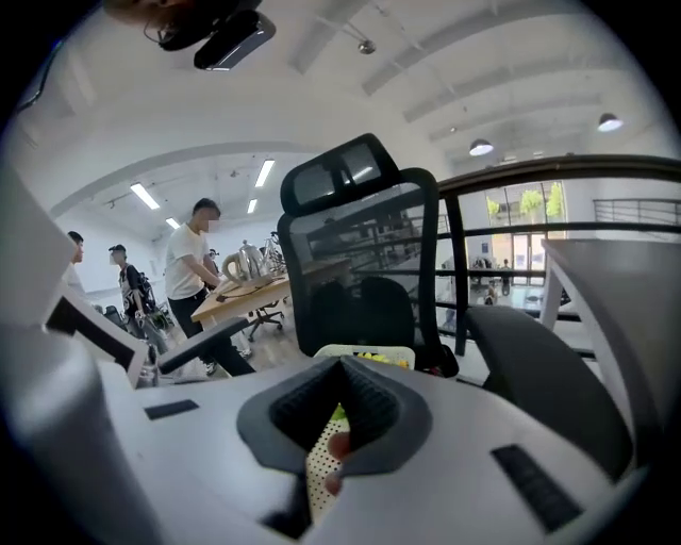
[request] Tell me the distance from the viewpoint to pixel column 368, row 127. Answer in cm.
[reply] 223.0 centimeters.
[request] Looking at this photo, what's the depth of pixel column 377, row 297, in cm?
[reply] 44.4 centimeters.
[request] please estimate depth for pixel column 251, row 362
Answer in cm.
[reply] 143.8 centimeters.
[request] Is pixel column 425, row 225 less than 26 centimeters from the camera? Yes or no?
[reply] No.
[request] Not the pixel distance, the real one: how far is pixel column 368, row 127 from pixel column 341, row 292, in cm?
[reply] 322.3 centimeters.
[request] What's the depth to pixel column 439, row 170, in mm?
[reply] 3912 millimeters.
